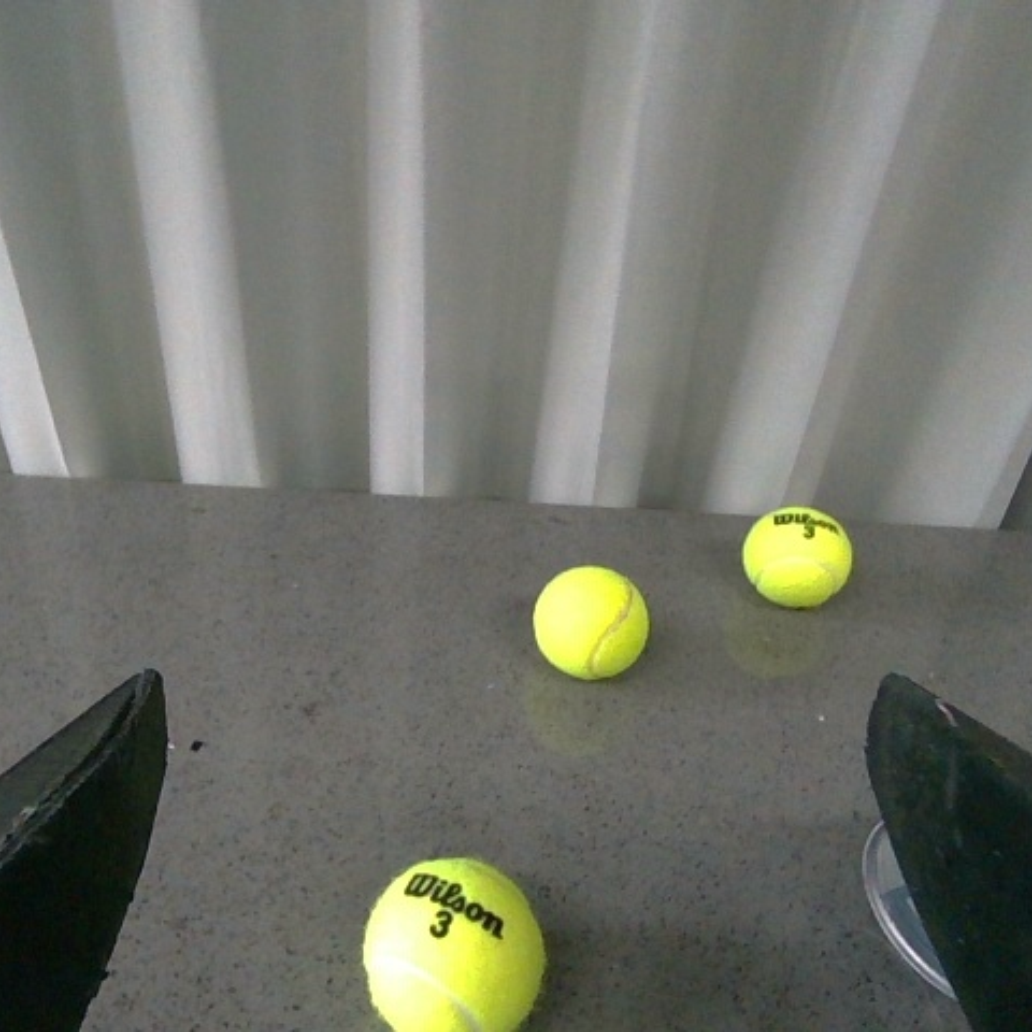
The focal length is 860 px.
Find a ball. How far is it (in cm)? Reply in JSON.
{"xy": [454, 936], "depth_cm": 30.3}
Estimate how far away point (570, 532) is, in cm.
65.8
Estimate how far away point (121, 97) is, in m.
0.555
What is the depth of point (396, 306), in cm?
61.0
